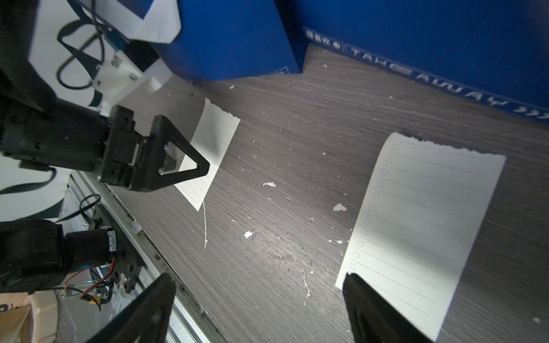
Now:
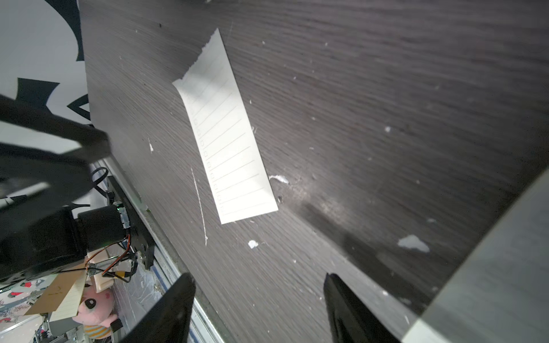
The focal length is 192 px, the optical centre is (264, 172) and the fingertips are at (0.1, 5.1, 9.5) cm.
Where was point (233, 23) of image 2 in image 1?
[246, 100]
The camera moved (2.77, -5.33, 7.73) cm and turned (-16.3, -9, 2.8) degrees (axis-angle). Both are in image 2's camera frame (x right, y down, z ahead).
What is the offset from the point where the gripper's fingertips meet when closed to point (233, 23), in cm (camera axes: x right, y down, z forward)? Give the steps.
In image 1: (246, 100)
Lens distortion: small
Corrected for the turn = (246, 100) rotated by (16.3, 9, -2.8) degrees = (270, 29)
Shift in x = 270 - 233 = 37 px
Pixels from centre = 270 - 264 = 6 px
Depth = (focal length × move right - pixels from centre × move ahead) / shift = (192 × 2.77 - 6 × 7.73) / 37 = (531.84 - 46.38) / 37 = 485.46 / 37 = 13.1 cm
Right of the camera ≈ -2.1 cm
Down from the camera ≈ -9.5 cm
From the fingertips = (right, down, depth) - fingertips = (-2.1, -9.5, 13.1) - (0.1, 5.1, 9.5) = (-2.2, -14.6, 3.6) cm
Would the fingertips close on that exact spot? no
